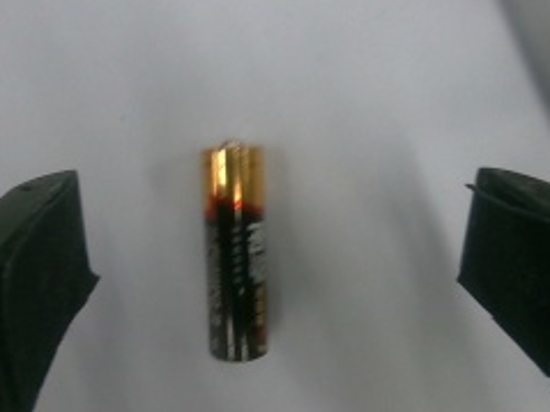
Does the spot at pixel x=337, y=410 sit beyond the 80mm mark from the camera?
yes

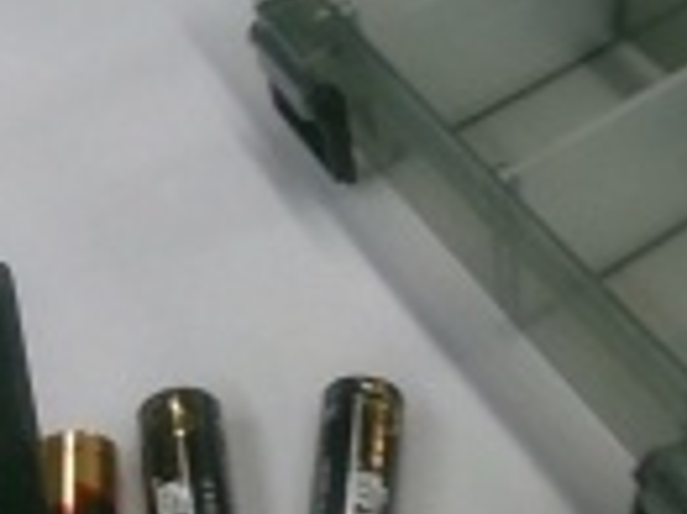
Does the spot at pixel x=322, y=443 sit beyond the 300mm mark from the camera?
no

